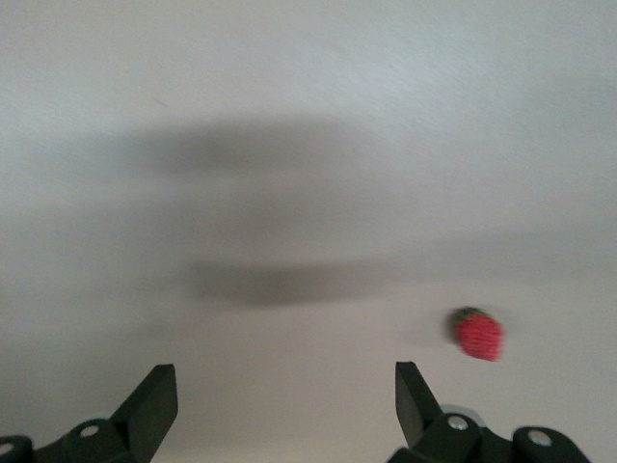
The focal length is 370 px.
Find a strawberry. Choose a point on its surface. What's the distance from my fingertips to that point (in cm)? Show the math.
Where the fingertips would meet: pixel (286, 368), depth ≈ 16.4 cm
Strawberry: pixel (478, 333), depth ≈ 25.4 cm
Ahead = object depth − fingertip depth = 25.4 − 16.4 = 9.0 cm
Right of the fingertips ≈ 12.6 cm
Down from the fingertips ≈ 0.9 cm
Distance = √(ahead² + right² + down²) = √(9.0² + 12.6² + 0.9²) = 15.5 cm
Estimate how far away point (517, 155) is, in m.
0.24
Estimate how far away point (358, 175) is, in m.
0.25
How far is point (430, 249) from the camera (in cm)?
25.9
